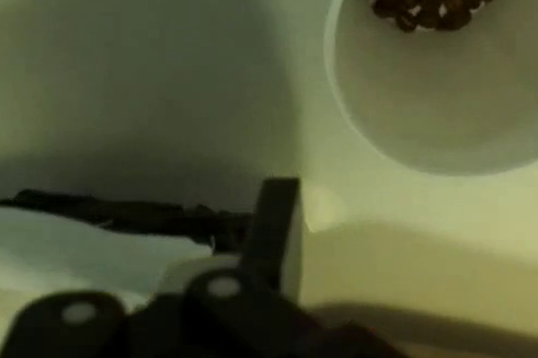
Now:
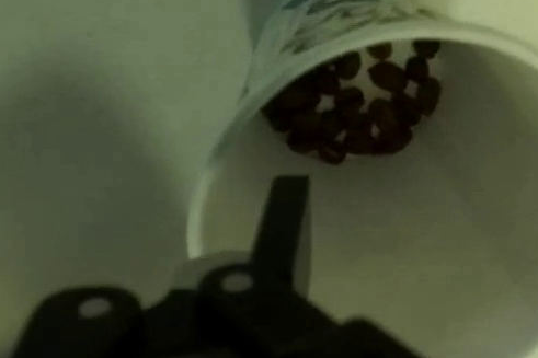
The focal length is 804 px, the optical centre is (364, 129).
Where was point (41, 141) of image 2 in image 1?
out of view
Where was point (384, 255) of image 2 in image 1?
[442, 91]
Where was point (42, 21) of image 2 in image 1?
out of view
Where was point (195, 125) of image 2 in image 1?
out of view
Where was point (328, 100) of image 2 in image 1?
out of view
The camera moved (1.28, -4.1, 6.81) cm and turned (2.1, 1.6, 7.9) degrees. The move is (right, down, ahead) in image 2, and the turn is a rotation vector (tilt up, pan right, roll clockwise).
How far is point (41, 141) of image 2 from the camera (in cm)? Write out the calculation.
Match in image 1: out of view, so can't triangulate
Depth: about 26.4 cm
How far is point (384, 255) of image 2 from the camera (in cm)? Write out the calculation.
Match in image 1: (442, 91)
Lens distortion: small
With the camera's turn undone = (442, 91) rotated by (-2.1, -1.6, -7.9) degrees = (415, 112)
Disparity in y = 112 - 255 = -143 px
Pixels from centre = 112 - 129 = -17 px
Depth = (focal length * move down - pixels from centre * move ahead) / disparity = (804 * (-4.1) - (-17) * 6.81) / (-143) = (-3296.4 - (-115.77)) / (-143) = -3180.63 / (-143) = 22.2 cm
